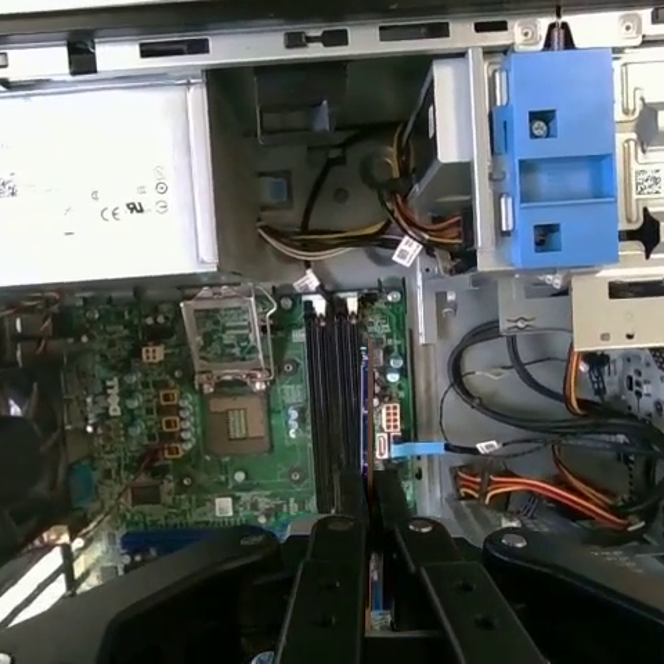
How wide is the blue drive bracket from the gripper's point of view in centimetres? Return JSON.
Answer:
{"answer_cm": 5}
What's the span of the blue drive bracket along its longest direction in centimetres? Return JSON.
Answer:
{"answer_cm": 8}
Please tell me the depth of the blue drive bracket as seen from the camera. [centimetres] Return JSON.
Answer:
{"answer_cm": 21}
